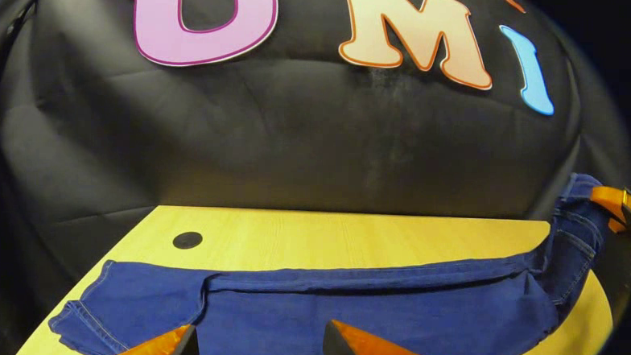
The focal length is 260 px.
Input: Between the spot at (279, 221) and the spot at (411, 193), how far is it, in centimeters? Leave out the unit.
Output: 27.6
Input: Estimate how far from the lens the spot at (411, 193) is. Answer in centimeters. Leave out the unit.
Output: 50.6
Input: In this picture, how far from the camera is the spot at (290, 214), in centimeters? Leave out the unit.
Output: 50.0
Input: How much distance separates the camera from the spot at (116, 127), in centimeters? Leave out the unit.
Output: 38.9
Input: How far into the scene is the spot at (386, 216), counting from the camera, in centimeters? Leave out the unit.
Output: 52.3
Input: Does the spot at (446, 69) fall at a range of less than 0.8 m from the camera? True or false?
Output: True
